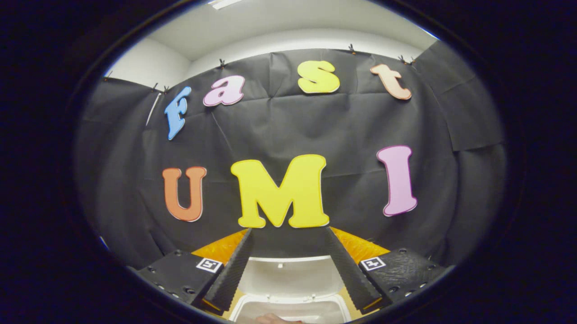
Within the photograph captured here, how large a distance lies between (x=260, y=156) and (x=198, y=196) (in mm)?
353

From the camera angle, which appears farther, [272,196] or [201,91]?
[201,91]

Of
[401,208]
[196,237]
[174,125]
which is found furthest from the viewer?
[174,125]

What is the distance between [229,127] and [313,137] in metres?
0.354

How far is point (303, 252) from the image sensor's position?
0.474 m

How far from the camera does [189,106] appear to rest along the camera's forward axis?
0.591m

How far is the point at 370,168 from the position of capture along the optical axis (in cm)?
47.1

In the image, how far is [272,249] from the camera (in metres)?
0.486

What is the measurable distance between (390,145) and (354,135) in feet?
0.516

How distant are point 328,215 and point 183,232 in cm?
71.1

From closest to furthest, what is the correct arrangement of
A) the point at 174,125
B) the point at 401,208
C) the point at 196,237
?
the point at 401,208 → the point at 196,237 → the point at 174,125

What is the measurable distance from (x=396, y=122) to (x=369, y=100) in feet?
0.518

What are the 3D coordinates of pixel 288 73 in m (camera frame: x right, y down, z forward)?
(-0.007, -0.518, 0.554)

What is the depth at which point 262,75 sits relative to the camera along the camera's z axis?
0.573m

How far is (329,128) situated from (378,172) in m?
0.268

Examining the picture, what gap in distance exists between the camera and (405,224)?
41.9 centimetres

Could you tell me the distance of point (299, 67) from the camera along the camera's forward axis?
546 millimetres

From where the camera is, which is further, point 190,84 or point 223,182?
point 190,84

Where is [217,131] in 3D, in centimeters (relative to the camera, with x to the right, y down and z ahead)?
(-31.9, -18.2, 56.0)

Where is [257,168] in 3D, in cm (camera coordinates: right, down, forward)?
(-12.0, 0.4, 51.9)

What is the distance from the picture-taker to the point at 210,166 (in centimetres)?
54.7

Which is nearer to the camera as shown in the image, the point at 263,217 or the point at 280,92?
the point at 263,217

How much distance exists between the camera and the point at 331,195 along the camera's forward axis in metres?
0.487
